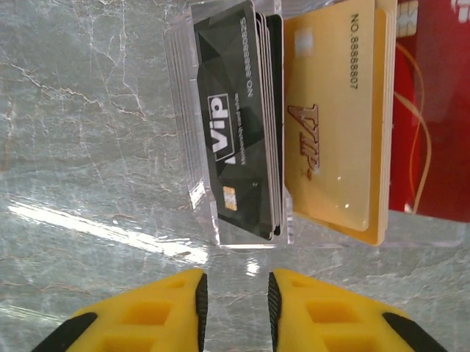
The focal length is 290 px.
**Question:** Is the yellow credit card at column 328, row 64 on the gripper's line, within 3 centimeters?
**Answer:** No

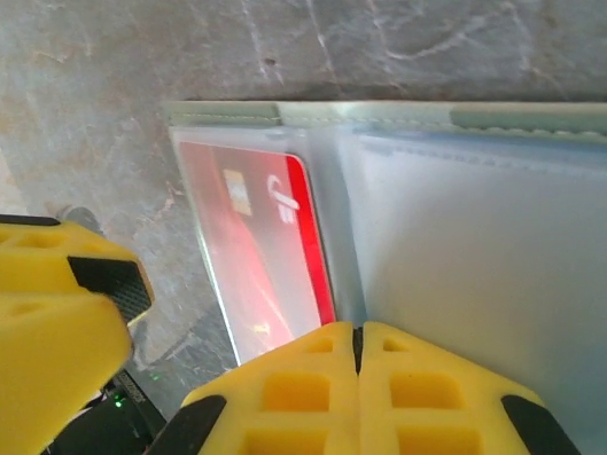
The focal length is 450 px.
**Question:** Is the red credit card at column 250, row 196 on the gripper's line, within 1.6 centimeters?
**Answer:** No

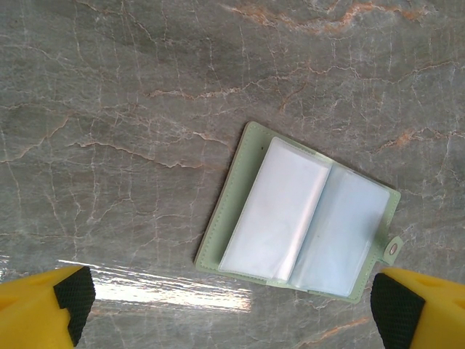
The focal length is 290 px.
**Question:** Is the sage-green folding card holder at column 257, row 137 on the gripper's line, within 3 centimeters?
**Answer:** Yes

